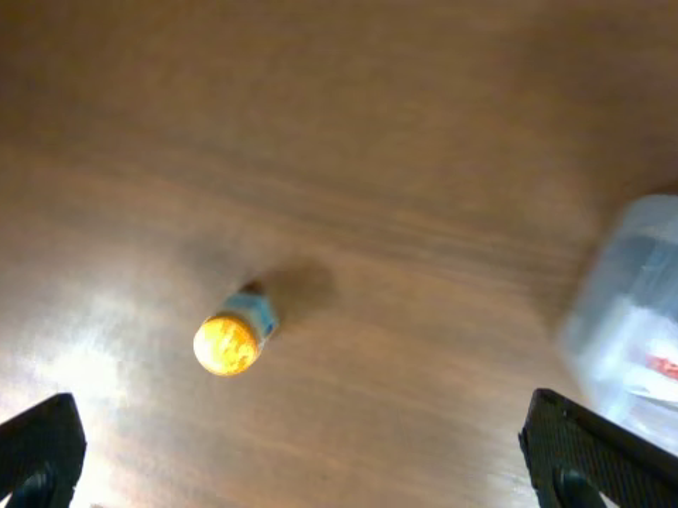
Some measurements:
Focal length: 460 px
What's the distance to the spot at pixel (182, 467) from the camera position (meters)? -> 0.368 m or so.
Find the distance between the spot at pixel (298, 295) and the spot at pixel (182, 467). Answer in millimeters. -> About 184 mm apart.
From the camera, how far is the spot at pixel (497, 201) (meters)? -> Approximately 0.293 m.
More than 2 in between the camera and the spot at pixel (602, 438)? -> Yes.
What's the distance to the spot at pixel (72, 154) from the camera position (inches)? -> It's roughly 12.7 in from the lens.
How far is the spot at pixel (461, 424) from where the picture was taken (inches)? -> Somewhere near 12.9 in.
